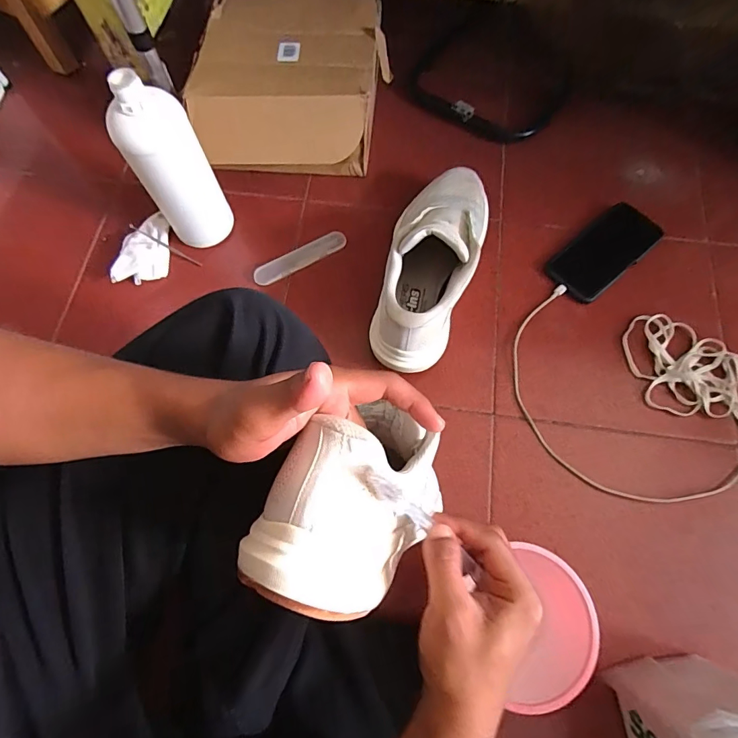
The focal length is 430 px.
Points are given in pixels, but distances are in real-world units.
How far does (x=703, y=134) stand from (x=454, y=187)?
1.394ft

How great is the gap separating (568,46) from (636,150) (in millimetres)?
188

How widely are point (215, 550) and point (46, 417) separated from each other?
159 mm

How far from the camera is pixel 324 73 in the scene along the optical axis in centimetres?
61.7

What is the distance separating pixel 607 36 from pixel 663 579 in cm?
73.7

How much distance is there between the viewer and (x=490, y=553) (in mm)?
272

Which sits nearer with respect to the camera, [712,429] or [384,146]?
[712,429]

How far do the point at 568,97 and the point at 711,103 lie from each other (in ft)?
0.700

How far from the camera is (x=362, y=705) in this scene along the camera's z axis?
0.367 meters

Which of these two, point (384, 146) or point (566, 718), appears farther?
point (384, 146)

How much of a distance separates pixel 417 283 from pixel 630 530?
0.392 meters

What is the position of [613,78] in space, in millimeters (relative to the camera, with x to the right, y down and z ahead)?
(372, -442, 656)

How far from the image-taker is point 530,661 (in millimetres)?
400

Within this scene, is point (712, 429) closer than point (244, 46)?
Yes

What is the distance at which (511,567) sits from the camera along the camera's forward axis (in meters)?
0.268

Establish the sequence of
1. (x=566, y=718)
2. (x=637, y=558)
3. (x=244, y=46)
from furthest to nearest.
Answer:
1. (x=244, y=46)
2. (x=637, y=558)
3. (x=566, y=718)

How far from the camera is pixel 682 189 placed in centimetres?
65.7

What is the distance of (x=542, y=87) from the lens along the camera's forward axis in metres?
0.697

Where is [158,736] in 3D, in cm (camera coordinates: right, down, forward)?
(-16.2, 28.2, 33.0)

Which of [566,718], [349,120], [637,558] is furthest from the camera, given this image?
[349,120]

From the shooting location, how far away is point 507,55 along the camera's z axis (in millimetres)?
696

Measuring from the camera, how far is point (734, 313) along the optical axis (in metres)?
0.852

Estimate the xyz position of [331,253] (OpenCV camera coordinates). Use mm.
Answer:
(-54, -169, 627)
